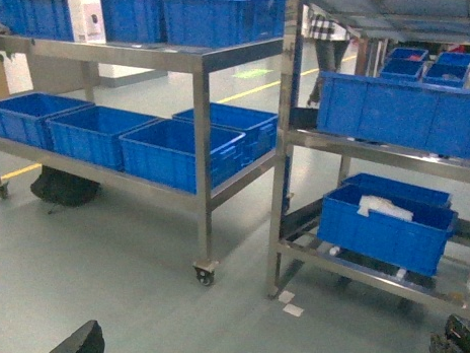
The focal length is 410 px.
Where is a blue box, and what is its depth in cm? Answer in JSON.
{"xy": [412, 245], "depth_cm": 133.6}
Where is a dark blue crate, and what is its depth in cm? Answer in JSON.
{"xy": [18, 119], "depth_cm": 196.3}
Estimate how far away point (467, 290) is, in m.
1.327
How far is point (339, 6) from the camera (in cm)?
122.9
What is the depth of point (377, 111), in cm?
117.5
